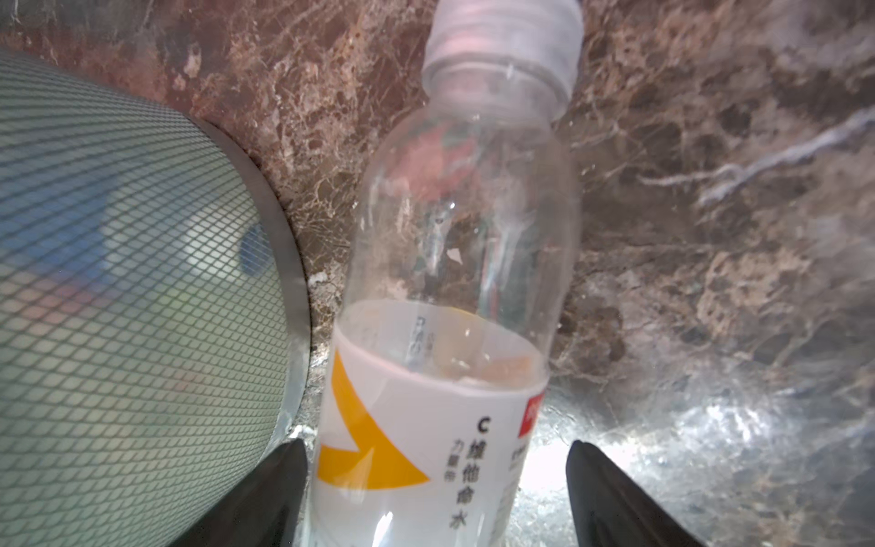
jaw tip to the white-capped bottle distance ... 2.3 centimeters
